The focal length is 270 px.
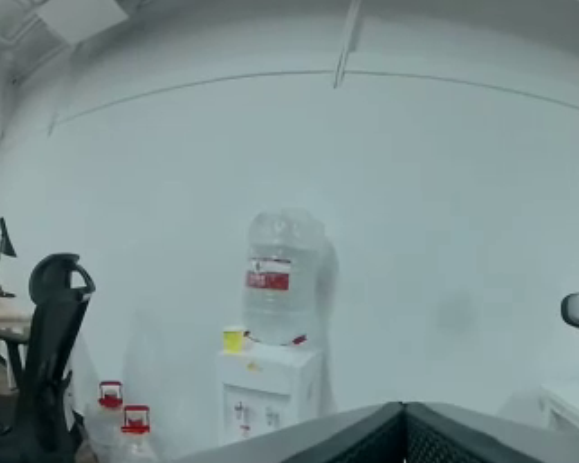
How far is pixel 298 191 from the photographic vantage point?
1234 millimetres

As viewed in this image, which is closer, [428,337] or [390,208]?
[428,337]

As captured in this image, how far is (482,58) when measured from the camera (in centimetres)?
108.5

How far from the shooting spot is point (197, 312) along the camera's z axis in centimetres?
129.5

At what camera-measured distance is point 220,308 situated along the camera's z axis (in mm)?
1252

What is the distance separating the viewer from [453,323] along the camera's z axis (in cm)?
88.1

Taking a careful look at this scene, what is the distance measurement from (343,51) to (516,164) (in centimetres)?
105.1

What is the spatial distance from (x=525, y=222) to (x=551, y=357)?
61.7 cm

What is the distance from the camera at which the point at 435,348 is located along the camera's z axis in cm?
88.6

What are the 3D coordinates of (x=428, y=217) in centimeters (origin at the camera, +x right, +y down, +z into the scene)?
(55.2, -7.2, 100.8)

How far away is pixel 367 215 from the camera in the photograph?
3.617 feet

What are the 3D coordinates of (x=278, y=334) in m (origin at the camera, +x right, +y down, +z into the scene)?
(-0.050, 0.346, 0.919)

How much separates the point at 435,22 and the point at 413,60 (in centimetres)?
35.9

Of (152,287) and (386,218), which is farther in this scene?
(152,287)

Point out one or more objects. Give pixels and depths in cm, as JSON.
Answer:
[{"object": "dispenser", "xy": [267, 386], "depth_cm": 80.8}]

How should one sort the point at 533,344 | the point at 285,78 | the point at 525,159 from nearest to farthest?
the point at 533,344 → the point at 525,159 → the point at 285,78

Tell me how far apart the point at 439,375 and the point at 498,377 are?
0.26 meters

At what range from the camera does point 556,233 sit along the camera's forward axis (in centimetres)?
78.4
